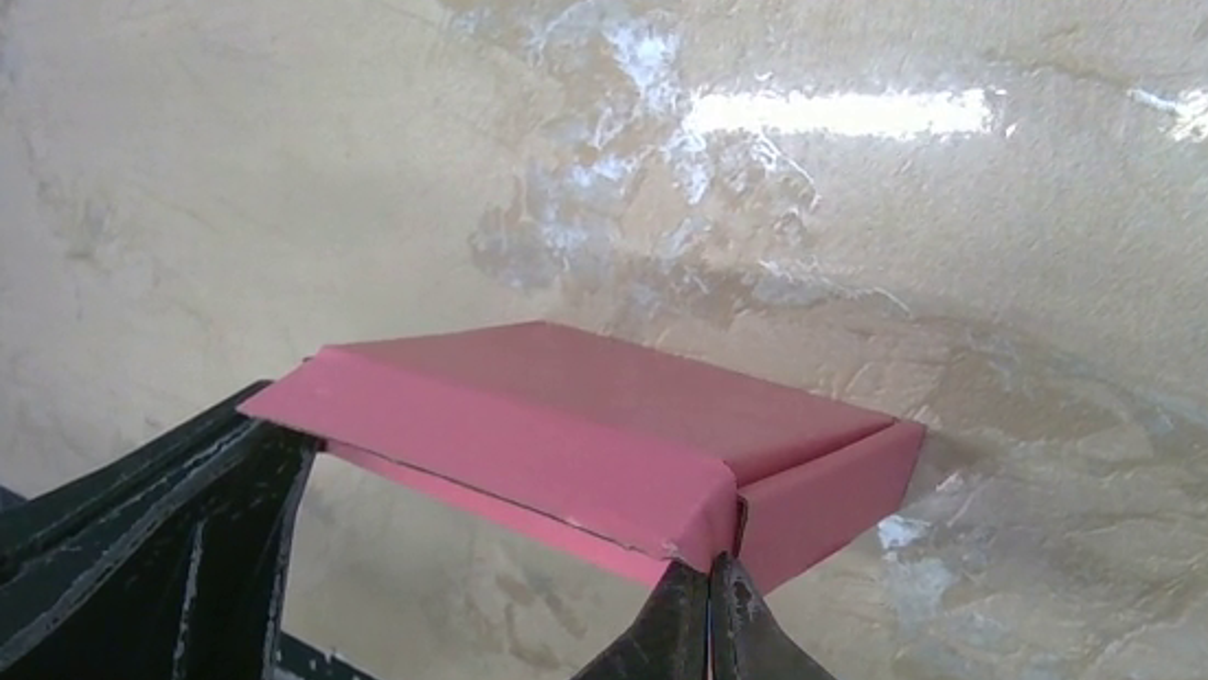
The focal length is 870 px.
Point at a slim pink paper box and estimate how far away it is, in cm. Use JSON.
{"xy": [630, 457], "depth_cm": 15.6}
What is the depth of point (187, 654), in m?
0.196
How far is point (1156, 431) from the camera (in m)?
0.184
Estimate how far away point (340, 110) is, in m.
0.306
